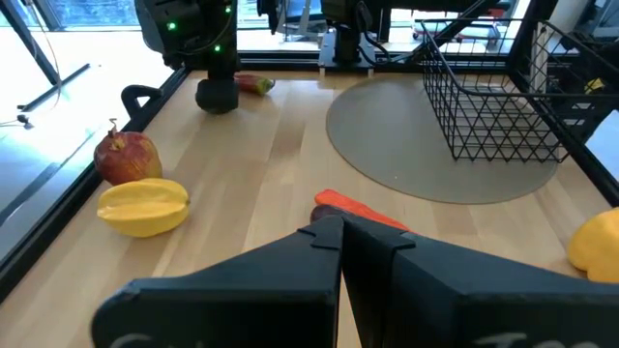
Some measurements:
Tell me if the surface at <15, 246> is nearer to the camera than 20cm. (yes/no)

no

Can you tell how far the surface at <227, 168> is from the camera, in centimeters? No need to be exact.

49cm

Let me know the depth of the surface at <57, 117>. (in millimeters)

2438mm

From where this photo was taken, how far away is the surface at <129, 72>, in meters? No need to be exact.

2.99m

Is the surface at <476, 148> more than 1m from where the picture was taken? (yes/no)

no

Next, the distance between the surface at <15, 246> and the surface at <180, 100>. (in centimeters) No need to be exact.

39cm

